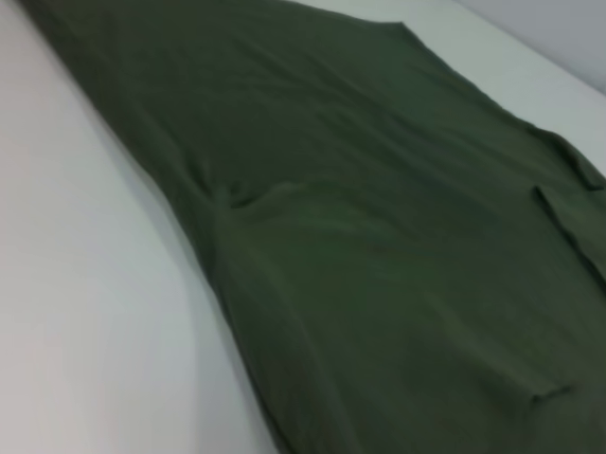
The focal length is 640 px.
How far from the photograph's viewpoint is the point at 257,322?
0.273 m

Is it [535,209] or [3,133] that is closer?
[3,133]

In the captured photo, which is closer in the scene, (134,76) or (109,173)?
(109,173)

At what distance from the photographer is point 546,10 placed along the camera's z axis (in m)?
1.105

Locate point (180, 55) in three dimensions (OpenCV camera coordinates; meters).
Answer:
(-0.096, -0.134, 0.506)

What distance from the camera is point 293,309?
28.6 cm

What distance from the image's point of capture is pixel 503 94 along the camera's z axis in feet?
2.588

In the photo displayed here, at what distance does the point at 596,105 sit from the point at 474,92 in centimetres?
31.0

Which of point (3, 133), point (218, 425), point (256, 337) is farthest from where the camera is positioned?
point (3, 133)

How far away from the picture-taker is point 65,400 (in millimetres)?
217

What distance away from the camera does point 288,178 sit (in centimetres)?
40.2

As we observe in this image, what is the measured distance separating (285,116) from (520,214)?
0.190 metres

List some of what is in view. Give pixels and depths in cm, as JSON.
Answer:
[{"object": "shirt", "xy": [381, 249], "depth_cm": 37.1}]

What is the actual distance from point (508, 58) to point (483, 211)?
0.594m

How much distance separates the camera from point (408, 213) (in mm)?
422

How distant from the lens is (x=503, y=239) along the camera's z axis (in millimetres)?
441

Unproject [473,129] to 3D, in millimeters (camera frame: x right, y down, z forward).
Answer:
(161, -93, 621)

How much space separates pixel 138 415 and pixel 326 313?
10.7 cm
